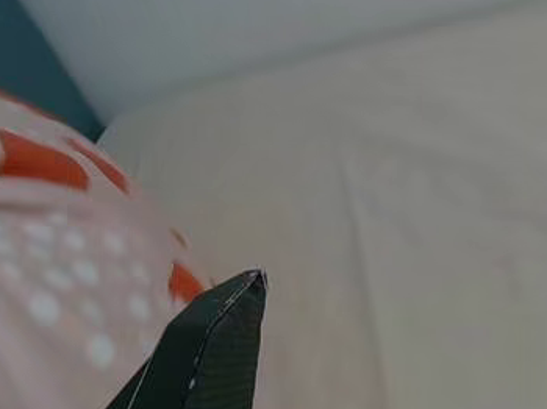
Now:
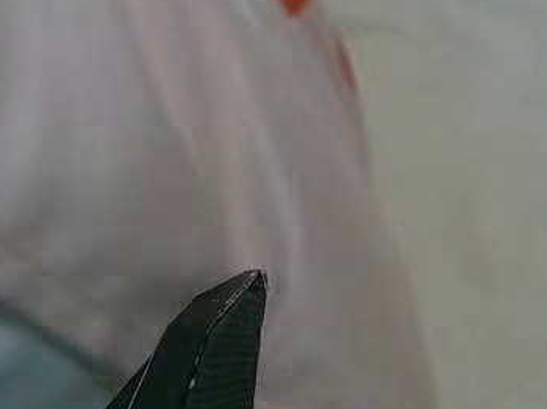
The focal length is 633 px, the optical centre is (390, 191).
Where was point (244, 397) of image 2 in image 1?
on the gripper
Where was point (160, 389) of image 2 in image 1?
on the gripper
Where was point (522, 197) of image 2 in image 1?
out of view
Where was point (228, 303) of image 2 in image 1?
on the gripper
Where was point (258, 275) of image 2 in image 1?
on the gripper
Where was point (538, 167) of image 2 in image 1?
out of view
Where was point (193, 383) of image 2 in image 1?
on the gripper
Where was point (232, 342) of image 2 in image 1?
on the gripper
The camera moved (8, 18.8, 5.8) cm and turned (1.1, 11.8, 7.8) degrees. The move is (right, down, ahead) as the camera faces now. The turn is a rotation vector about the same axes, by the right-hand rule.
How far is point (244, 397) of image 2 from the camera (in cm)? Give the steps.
In image 1: it moves with the camera, so can't triangulate
Estimated depth ≈ 9.9 cm
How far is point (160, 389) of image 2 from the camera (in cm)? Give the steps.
In image 1: it moves with the camera, so can't triangulate
Estimated depth ≈ 7.7 cm
